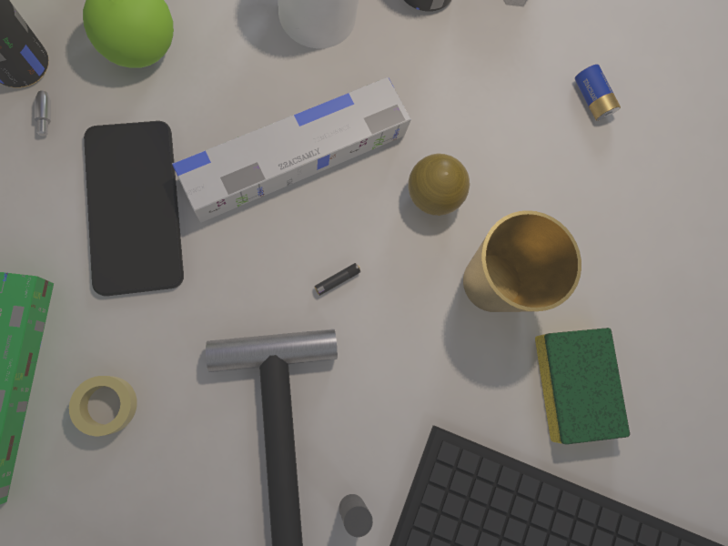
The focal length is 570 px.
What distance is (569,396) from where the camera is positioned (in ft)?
1.662

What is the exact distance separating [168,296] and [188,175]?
109mm

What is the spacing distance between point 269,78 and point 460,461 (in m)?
0.402

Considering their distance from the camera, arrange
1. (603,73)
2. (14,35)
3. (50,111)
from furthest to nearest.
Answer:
(603,73)
(50,111)
(14,35)

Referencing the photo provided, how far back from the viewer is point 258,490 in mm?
488

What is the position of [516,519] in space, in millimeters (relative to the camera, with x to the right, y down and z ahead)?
(131, 212, 494)

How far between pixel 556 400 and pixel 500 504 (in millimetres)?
102

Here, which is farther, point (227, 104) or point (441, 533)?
point (227, 104)

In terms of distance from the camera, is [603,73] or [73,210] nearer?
[73,210]

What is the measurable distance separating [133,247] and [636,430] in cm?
49.0

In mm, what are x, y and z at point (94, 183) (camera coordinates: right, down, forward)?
(-243, -81, 517)

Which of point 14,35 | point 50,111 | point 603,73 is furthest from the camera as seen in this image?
point 603,73

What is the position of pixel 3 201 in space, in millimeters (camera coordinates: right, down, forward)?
(-322, -64, 513)

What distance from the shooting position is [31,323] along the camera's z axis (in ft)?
1.542

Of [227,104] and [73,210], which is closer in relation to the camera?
[73,210]

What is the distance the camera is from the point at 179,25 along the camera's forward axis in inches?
22.28

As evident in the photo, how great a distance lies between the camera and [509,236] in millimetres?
506

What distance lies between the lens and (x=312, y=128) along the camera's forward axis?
0.521m

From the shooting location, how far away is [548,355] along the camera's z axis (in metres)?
0.515

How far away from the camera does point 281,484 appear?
46.8 cm

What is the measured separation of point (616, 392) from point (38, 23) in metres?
0.639

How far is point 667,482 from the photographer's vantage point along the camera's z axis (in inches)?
20.85

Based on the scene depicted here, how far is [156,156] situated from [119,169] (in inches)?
1.35
